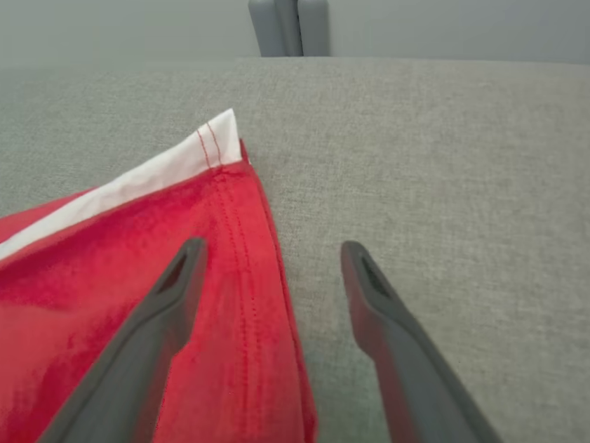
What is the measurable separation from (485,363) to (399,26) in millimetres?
480

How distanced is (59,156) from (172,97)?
8.1 centimetres

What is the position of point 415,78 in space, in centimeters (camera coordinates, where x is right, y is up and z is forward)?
(7.0, 8.3, 20.5)

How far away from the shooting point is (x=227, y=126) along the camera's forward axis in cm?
14.6

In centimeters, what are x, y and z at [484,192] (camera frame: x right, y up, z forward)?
(8.4, 1.3, 15.6)

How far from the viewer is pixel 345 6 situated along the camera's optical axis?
469 millimetres

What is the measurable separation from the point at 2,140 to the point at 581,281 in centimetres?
34.3

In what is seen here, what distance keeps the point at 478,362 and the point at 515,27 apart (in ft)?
1.582

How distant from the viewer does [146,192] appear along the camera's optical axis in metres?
0.141

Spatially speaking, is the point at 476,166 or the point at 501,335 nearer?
the point at 501,335

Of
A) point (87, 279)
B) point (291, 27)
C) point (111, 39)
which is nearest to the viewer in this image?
point (87, 279)

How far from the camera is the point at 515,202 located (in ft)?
0.497

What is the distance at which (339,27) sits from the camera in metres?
0.499

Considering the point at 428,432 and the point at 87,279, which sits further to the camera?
the point at 87,279

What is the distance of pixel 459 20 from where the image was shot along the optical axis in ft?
1.475

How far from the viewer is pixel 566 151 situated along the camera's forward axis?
0.162 meters

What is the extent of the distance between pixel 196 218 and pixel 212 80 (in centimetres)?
12.5

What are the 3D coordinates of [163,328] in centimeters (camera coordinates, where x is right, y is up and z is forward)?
(-2.9, -2.3, 7.3)

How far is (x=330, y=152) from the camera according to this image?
17.9cm

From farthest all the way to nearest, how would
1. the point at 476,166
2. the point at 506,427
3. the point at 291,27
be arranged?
the point at 291,27 → the point at 476,166 → the point at 506,427

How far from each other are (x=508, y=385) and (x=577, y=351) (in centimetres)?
2.8

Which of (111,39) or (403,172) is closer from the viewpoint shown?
(403,172)

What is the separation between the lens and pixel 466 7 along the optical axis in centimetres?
43.3
